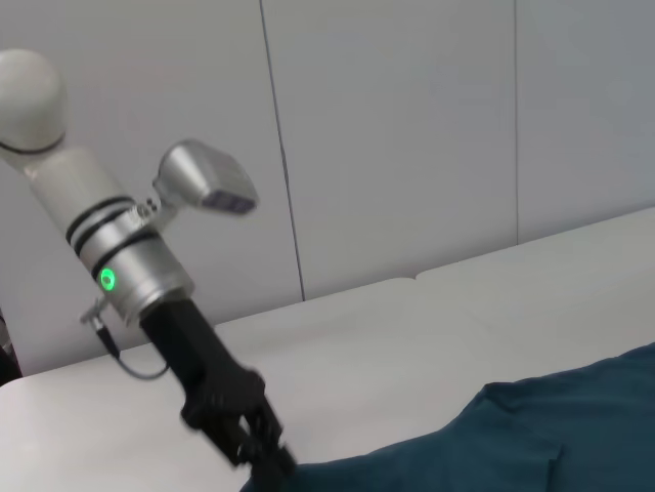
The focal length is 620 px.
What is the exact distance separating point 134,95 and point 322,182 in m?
0.268

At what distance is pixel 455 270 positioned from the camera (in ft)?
3.130

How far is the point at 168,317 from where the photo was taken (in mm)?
471

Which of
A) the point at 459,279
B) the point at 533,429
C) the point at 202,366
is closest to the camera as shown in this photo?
the point at 202,366

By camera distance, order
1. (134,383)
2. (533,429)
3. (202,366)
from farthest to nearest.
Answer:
(134,383) → (533,429) → (202,366)

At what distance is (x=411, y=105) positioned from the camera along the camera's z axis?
870 millimetres

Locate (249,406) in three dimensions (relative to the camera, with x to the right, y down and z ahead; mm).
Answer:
(-63, 119, 467)

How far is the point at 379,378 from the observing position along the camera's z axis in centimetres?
69.4

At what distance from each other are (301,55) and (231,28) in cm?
9.3

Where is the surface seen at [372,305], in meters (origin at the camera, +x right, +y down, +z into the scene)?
(0.054, 0.082, 0.869)

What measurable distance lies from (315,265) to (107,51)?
39.0 centimetres

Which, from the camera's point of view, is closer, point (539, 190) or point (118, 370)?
point (118, 370)

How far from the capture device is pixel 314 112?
0.826 metres

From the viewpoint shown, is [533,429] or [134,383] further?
[134,383]

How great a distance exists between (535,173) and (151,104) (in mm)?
587

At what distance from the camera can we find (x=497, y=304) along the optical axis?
0.827 meters

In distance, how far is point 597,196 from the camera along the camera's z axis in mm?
1043

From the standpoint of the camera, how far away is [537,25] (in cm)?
89.4

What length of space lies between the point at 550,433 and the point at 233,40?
1.843ft

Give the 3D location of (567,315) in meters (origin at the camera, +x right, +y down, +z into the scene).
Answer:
(0.291, 0.084, 0.779)

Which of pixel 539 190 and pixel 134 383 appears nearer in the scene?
pixel 134 383

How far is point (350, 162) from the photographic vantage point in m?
0.869

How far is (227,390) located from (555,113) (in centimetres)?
71.7
